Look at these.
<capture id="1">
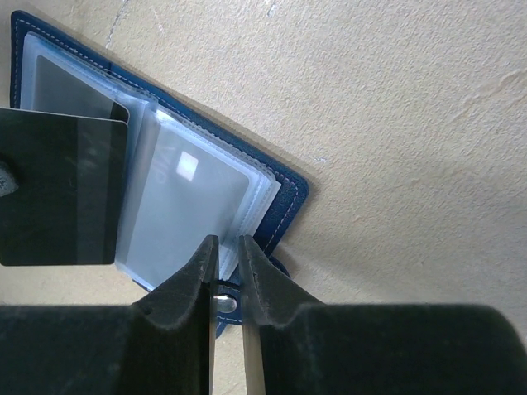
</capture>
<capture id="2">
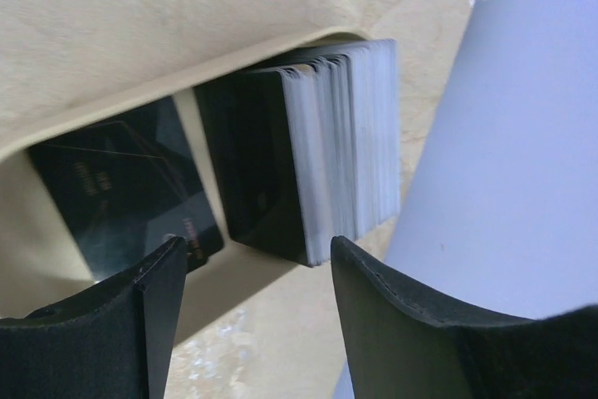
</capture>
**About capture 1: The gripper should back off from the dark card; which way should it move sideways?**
Right

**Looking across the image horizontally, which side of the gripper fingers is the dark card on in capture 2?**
Left

